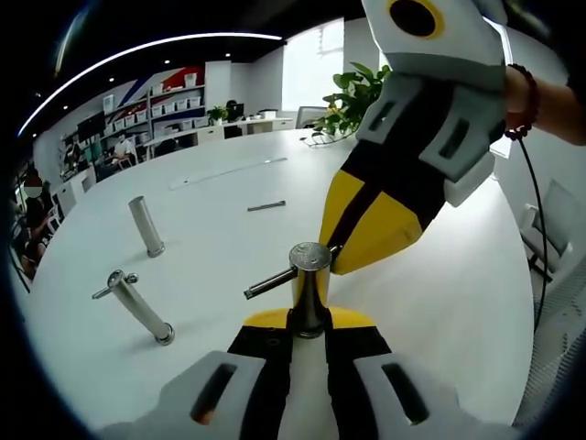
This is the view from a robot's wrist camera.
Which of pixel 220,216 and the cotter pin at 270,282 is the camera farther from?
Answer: I'd go with pixel 220,216.
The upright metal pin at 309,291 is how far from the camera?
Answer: It's 90 mm away.
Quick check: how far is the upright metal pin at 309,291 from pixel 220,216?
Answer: About 191 mm.
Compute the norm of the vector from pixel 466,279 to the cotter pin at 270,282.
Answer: 198 mm
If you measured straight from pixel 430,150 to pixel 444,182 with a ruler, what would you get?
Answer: It's about 16 mm.
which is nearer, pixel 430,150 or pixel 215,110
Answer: Pretty sure it's pixel 430,150.
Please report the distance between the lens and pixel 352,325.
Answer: Maybe 80 mm.
